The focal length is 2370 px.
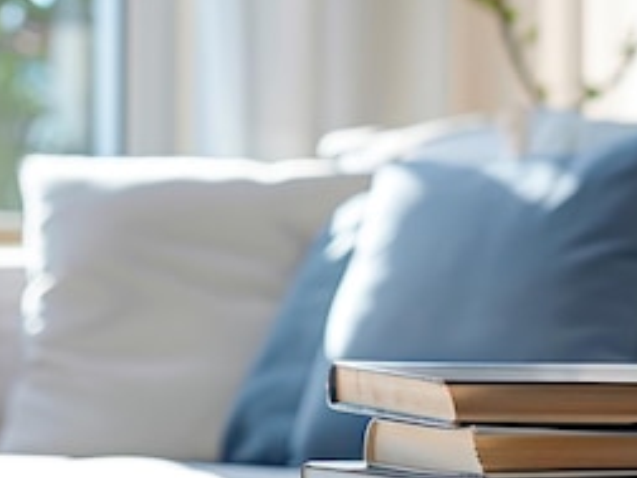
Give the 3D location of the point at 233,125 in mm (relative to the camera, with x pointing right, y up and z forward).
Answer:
(-145, 195, 4060)

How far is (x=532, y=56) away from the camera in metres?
4.17

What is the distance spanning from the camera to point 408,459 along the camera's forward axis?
1.20m

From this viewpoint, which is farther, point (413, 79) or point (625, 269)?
point (413, 79)

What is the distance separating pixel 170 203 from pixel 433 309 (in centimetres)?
58

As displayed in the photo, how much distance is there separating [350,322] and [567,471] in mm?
1467

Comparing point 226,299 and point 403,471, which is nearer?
point 403,471

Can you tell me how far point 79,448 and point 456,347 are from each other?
0.55 meters

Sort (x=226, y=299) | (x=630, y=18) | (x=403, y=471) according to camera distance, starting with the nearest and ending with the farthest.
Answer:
(x=403, y=471) < (x=226, y=299) < (x=630, y=18)

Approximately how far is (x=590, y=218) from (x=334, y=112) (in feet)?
5.27

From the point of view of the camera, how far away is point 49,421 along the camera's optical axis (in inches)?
113

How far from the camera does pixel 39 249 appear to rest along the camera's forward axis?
9.96 feet

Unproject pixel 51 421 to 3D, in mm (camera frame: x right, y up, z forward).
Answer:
(-321, -219, 2863)

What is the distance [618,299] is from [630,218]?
9 centimetres

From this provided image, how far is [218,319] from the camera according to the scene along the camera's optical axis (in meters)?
2.95

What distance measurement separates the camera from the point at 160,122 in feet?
14.0

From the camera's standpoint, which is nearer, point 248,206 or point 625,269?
point 625,269

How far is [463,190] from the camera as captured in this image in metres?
2.67

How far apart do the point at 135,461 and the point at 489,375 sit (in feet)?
4.74

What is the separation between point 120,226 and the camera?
3014 millimetres

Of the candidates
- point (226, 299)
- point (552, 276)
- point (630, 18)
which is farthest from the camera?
point (630, 18)

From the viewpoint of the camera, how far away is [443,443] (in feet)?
3.84

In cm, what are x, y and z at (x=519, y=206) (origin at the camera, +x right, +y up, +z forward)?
(22, 4, 261)
